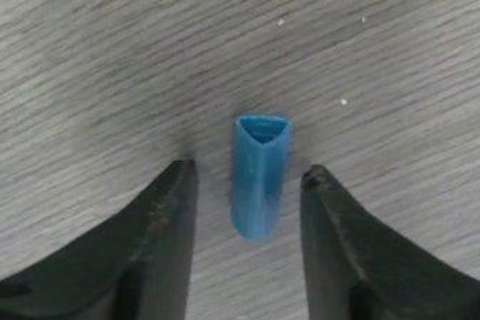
Input: Can I get the width of the blue pen cap? (in centimetres)
Output: 1.2 cm.
